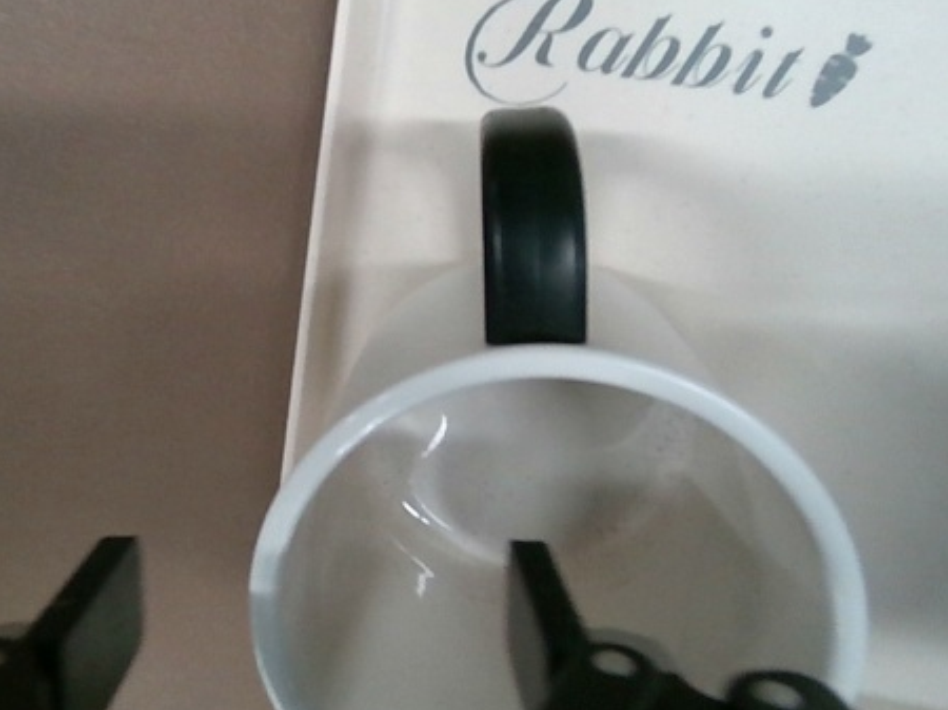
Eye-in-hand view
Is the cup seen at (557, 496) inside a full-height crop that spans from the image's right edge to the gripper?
Yes.
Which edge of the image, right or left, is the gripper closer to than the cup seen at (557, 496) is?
Left.
